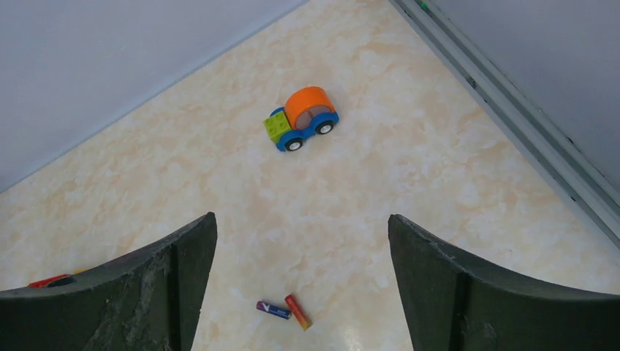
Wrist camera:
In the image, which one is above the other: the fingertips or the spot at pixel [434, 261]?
the fingertips
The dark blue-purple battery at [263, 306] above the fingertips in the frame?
no
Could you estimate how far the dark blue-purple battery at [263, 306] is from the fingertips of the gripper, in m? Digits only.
0.274
